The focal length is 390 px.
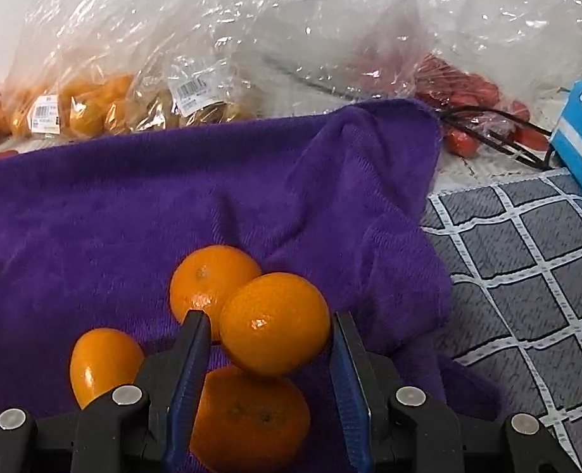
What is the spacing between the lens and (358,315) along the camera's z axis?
0.153 meters

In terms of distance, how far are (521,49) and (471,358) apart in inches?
11.02

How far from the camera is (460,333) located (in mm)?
153

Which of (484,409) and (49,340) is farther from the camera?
(49,340)

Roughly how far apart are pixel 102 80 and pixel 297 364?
1.037ft

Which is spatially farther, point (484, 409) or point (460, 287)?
point (460, 287)

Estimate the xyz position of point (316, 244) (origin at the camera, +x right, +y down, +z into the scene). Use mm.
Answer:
(13, 4, 196)

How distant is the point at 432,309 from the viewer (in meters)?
0.119

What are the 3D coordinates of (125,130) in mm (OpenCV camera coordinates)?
(-139, -89, 299)

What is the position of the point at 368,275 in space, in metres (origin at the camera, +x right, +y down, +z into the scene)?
(0.031, 0.015, 0.153)

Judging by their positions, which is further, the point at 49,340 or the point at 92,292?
the point at 92,292

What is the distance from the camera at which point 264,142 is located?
0.231 meters

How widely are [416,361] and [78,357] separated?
0.121 m

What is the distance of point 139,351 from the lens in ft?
0.446

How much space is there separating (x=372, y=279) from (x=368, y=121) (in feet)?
0.388

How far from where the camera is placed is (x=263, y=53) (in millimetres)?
250

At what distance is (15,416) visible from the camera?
6.1cm

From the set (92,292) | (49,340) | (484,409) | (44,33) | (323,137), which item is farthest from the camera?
(44,33)

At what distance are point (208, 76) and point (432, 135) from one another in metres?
0.166

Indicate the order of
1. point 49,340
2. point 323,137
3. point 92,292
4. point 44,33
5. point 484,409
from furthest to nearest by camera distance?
point 44,33, point 323,137, point 92,292, point 49,340, point 484,409

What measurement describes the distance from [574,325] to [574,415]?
0.047 metres

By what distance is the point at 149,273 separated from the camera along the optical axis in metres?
0.189

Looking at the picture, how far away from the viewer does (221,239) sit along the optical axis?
0.652 feet
